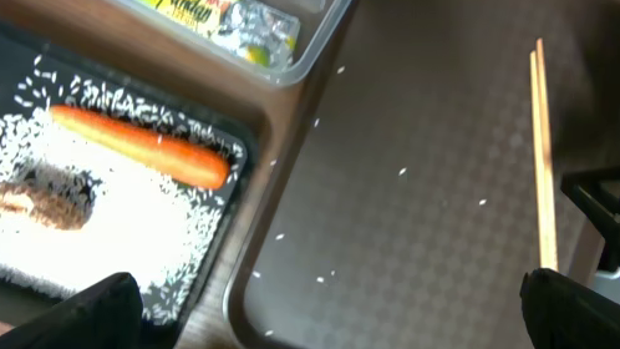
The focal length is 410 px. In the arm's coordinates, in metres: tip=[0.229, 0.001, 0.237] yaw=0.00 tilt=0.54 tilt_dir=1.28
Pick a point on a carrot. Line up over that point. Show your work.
Carrot: at (182, 160)
Where the gripper would land: (281, 205)
Gap right in the image ≈ -0.076 m
Gap up in the image ≈ 0.035 m
Image right, in the arm's axes = (cos(yaw), sin(yaw)) = (cos(0.00), sin(0.00)) = (1.000, 0.000)
Image up, in the arm's axes = (-sin(yaw), cos(yaw)) = (0.000, 1.000)
Move = gap right · image right + gap up · image up = -0.076 · (1.000, 0.000) + 0.035 · (0.000, 1.000) = (-0.076, 0.035) m
Target = tip + move = (0.229, 0.001) + (-0.076, 0.035) = (0.153, 0.036) m
Distance to move = √((-0.076)² + 0.035²) = 0.084 m
Lined up before the move (within 0.02 m)? 0.084 ≥ 0.02, so no
